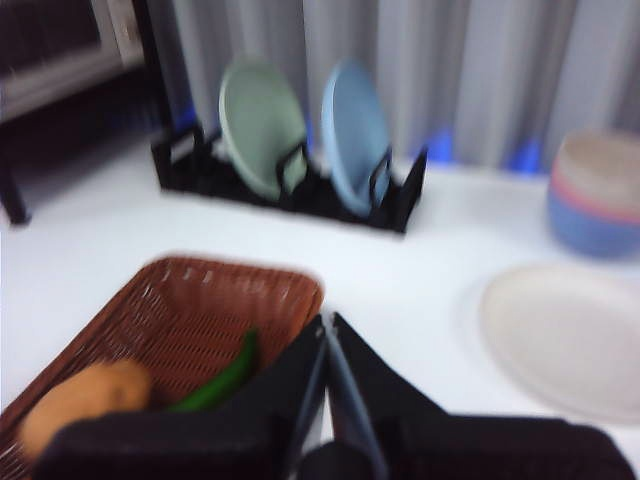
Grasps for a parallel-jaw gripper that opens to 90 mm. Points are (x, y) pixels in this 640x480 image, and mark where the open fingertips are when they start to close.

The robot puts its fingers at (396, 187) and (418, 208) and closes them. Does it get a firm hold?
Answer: Yes

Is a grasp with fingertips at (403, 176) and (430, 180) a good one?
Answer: Yes

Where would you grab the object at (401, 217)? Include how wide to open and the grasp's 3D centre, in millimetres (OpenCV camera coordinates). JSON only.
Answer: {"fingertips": [[392, 182], [434, 186]], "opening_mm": 59, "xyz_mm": [122, -77, 645]}

